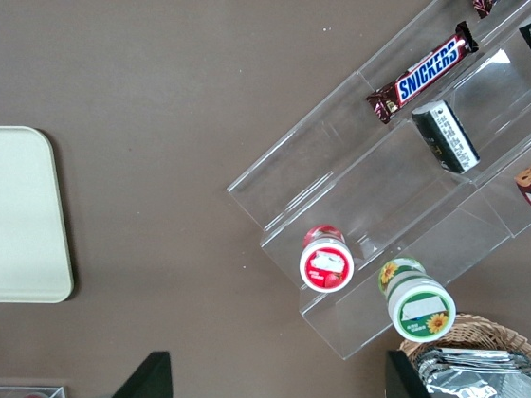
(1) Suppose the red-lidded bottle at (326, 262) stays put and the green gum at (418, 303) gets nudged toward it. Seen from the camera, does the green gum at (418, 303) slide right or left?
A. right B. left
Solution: B
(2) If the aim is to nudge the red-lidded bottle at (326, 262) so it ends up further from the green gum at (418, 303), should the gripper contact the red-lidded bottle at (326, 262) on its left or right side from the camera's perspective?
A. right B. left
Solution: A
